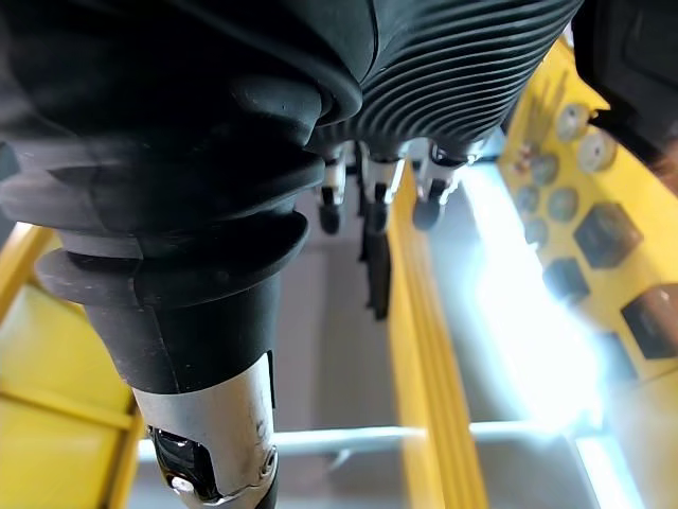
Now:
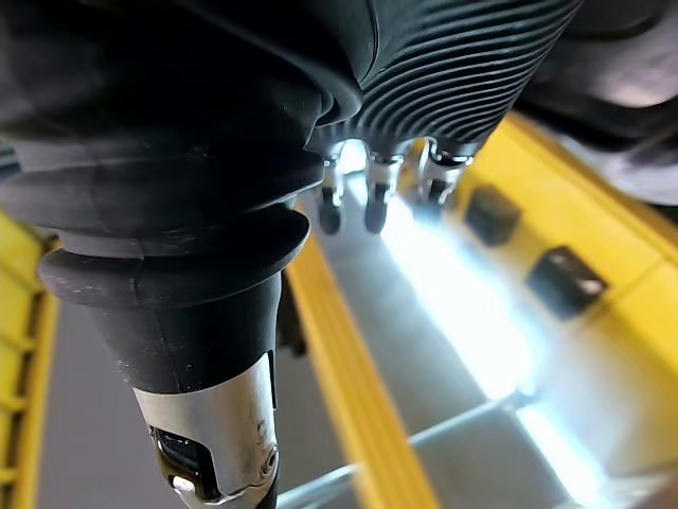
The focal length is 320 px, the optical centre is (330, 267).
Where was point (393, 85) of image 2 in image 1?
on the gripper
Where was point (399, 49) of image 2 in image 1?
on the gripper
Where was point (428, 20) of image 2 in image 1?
on the gripper
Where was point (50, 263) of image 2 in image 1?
on the gripper
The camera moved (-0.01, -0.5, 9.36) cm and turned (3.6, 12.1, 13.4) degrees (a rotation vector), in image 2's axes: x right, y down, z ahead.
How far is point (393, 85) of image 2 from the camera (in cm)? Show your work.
Match in image 1: it moves with the camera, so can't triangulate
Estimated depth: about 8.7 cm
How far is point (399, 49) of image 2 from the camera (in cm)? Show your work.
Match in image 1: it moves with the camera, so can't triangulate
Estimated depth: about 7.7 cm
